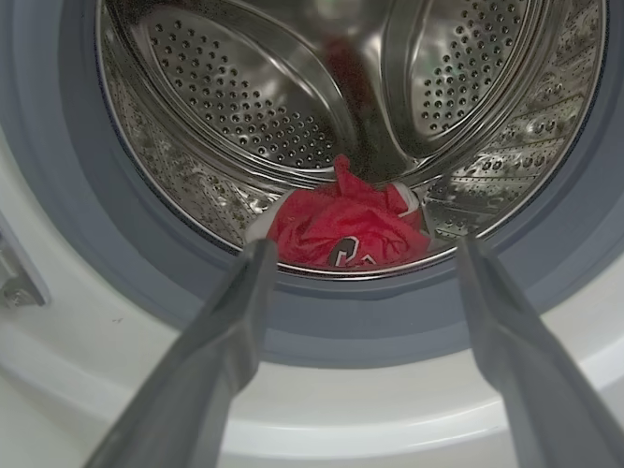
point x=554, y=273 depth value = 27.7 centimetres
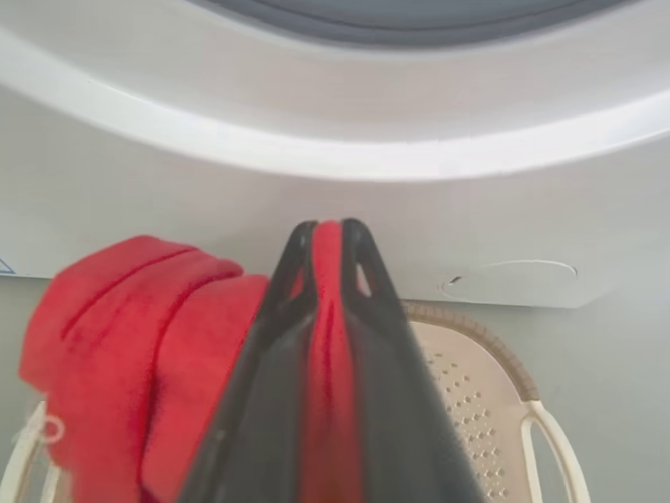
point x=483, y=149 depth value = 28.2 centimetres
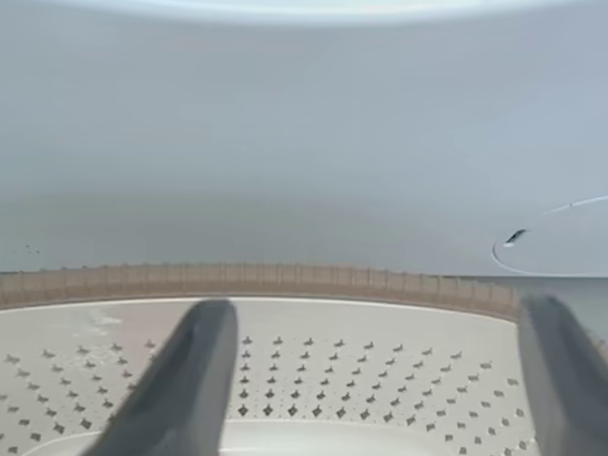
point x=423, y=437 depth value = 38.0 centimetres
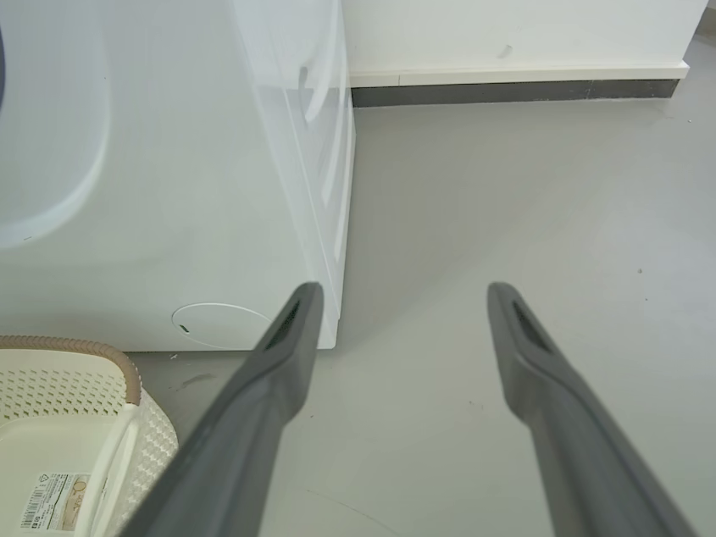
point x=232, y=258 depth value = 39.1 centimetres
